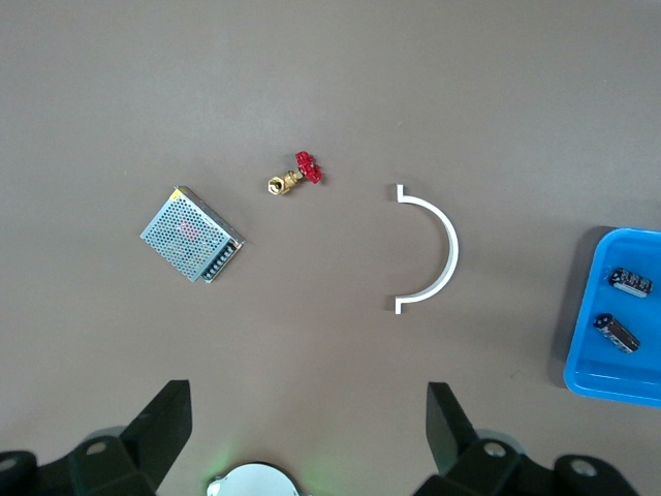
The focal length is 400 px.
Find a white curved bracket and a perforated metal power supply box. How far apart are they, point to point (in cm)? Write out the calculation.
White curved bracket: pixel (403, 198), depth ≈ 58.8 cm
Perforated metal power supply box: pixel (191, 237), depth ≈ 61.6 cm
Offset across the image ≈ 32.6 cm
Depth offset = 61.6 - 58.8 = 2.8 cm
Distance = sqrt(offset across the image^2 + depth offset^2) = sqrt(32.6^2 + 2.8^2) = 32.7 cm
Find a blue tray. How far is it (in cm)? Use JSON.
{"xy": [604, 372], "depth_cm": 63.3}
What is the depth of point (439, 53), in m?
0.566
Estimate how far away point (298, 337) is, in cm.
66.6
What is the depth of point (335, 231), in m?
0.628
